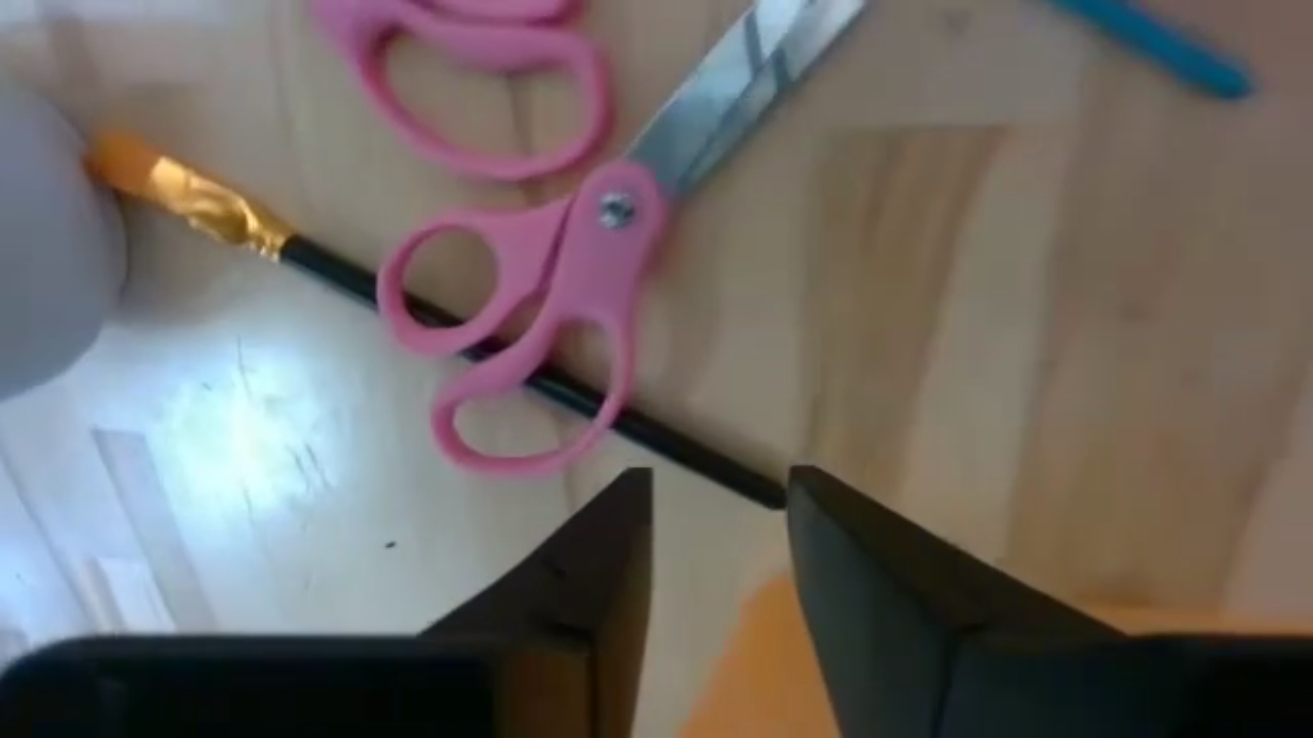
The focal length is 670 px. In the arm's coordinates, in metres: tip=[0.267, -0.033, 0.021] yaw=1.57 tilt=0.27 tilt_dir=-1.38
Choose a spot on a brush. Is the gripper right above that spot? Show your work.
Brush: at (411, 318)
Where the gripper would land: (755, 399)
Gap right in the image ≈ -0.076 m
Gap up in the image ≈ 0.016 m
Image right, in the arm's axes = (cos(yaw), sin(yaw)) = (cos(1.57), sin(1.57)) = (0.001, 1.000)
Image up, in the arm's axes = (-sin(yaw), cos(yaw)) = (-1.000, 0.001)
Move = gap right * image right + gap up * image up = -0.076 * (0.001, 1.000) + 0.016 * (-1.000, 0.001) = (-0.016, -0.076) m
Target = tip + move = (0.267, -0.033) + (-0.016, -0.076) = (0.251, -0.109) m
Distance to move = sqrt((-0.016)^2 + (-0.076)^2) = 0.078 m
Lined up (within 0.02 m)? 0.078 >= 0.02, so no
